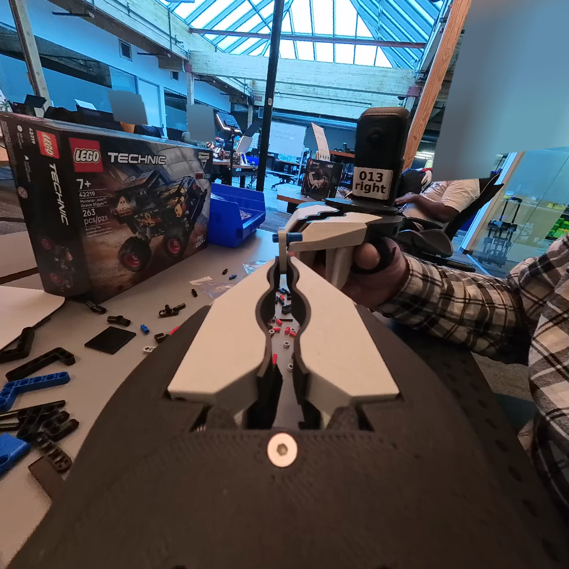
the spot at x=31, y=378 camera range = 0.197 m
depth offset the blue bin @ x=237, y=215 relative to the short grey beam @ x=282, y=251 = 0.360 m
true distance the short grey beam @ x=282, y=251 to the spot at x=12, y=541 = 0.210 m
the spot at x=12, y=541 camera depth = 0.126 m
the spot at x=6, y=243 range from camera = 0.399 m
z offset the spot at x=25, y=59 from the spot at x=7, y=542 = 4.334 m
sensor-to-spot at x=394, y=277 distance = 0.257 m
